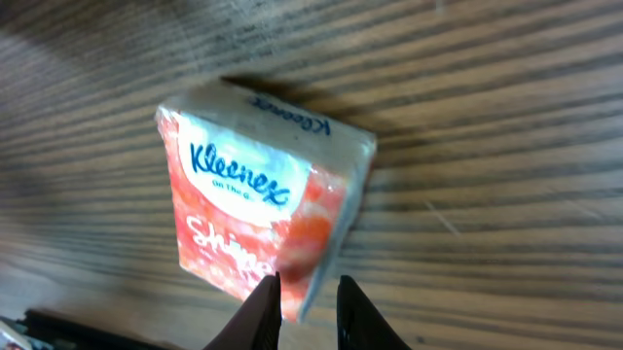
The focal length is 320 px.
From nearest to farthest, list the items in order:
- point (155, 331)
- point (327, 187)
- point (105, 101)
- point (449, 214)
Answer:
point (327, 187), point (449, 214), point (105, 101), point (155, 331)

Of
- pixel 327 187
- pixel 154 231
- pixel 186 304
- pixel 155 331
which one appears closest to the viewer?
pixel 327 187

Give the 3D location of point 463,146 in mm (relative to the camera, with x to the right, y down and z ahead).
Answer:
(40, -7, 81)

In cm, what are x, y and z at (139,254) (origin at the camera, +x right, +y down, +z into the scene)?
(-10.3, 4.9, 19.2)

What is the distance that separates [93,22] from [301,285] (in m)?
0.106

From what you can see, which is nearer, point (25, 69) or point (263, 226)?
point (263, 226)

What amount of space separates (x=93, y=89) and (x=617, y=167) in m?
0.162

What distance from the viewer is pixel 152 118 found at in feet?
0.381

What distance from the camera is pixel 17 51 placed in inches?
4.79

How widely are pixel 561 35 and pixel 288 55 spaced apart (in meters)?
0.059

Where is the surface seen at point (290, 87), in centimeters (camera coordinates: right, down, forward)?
(-0.5, -2.4, 8.9)

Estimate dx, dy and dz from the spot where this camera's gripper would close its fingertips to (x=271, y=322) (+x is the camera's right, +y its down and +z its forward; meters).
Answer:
(-0.009, 0.000, -0.020)

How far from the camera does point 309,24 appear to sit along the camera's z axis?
77 mm

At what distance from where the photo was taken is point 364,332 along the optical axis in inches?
2.40

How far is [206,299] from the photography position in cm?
19.6

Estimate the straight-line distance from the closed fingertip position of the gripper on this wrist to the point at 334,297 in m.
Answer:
0.055

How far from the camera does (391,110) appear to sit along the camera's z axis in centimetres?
8.2

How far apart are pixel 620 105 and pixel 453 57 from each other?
0.034m

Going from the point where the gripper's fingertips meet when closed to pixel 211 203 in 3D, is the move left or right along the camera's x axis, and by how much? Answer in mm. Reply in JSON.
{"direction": "left", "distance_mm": 26}

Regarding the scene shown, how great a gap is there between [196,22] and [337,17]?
0.041m

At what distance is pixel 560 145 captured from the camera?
0.073m

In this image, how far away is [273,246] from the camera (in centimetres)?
8.6

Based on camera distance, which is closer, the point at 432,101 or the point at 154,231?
the point at 432,101

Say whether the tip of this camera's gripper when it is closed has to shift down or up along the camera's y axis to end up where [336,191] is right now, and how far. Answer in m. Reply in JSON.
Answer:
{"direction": "up", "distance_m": 0.031}

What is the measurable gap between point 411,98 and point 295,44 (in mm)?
33

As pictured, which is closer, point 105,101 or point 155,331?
point 105,101

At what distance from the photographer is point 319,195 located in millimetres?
75
